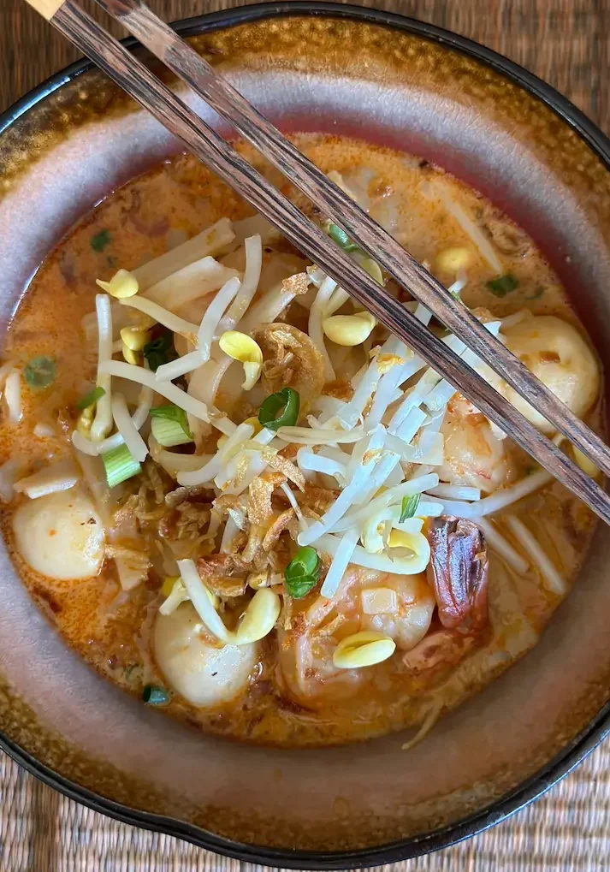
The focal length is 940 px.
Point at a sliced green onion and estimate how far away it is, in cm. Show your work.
Location: (302, 572)
Endpoints: (293, 598), (311, 548)
Apparent span = sqrt((311 - 293)^2 + (598 - 548)^2) = 53 px
True span: about 1.3 cm
Depth = focal length * true span / apparent span = 940 * 1.3 / 53 = 23.1 cm
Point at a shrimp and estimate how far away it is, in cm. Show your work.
Location: (346, 619)
Endpoints: (282, 682), (425, 578)
Apparent span = sqrt((425 - 282)^2 + (682 - 578)^2) = 177 px
True span: about 4.7 cm
Depth = focal length * true span / apparent span = 940 * 4.7 / 177 = 25.0 cm
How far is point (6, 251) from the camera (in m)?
0.25
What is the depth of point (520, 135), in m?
0.23
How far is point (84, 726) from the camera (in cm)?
24.5
